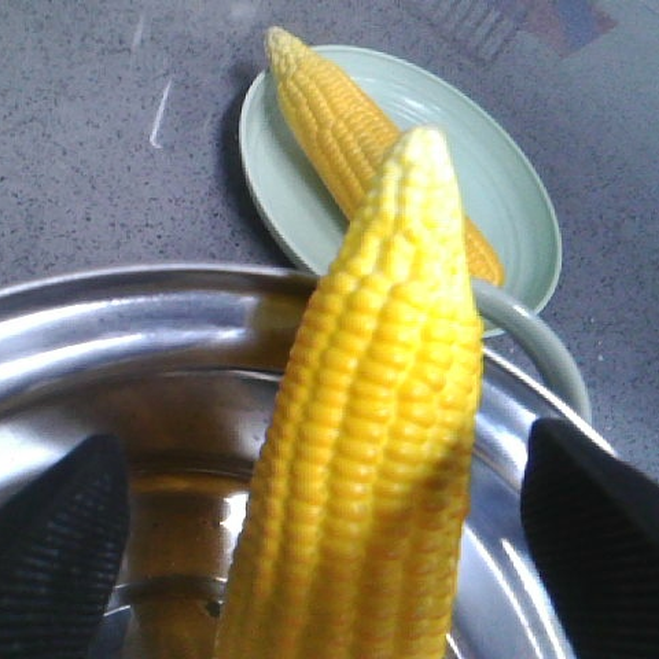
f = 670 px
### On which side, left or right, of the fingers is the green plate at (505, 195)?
Right.

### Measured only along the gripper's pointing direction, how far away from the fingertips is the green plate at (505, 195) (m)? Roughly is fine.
0.30 m.

